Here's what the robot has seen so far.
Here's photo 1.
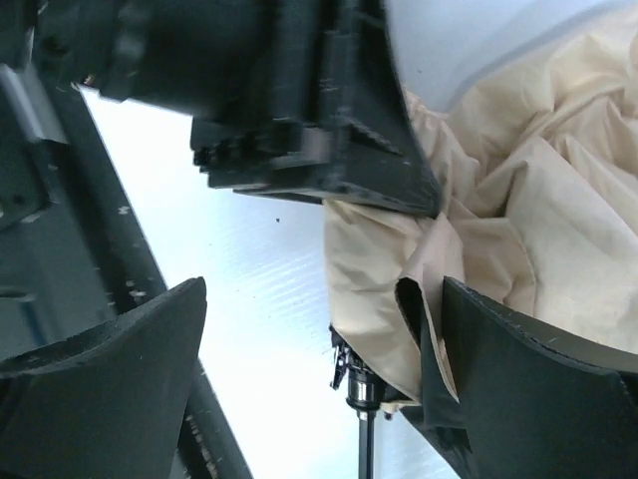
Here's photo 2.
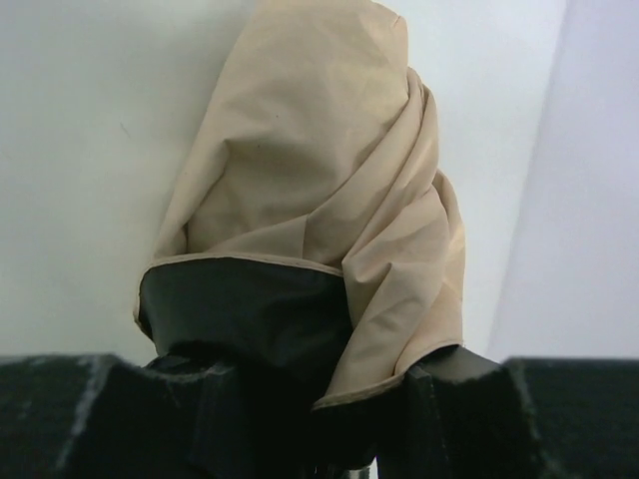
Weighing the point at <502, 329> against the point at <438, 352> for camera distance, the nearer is the point at <438, 352>.
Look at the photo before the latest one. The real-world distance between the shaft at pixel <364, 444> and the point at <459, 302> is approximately 4.7 in.
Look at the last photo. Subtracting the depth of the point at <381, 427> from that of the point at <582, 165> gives 15.4 in.
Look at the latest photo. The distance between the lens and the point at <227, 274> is 3.8 in.
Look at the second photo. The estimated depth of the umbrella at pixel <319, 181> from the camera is 4.3 in.
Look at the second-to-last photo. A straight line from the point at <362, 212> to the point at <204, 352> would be 5.9 in long.
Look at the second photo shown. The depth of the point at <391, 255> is 4.2 in.
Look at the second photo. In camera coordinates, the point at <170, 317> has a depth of 3.7 in.
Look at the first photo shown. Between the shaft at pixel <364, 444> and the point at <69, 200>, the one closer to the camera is the shaft at pixel <364, 444>.
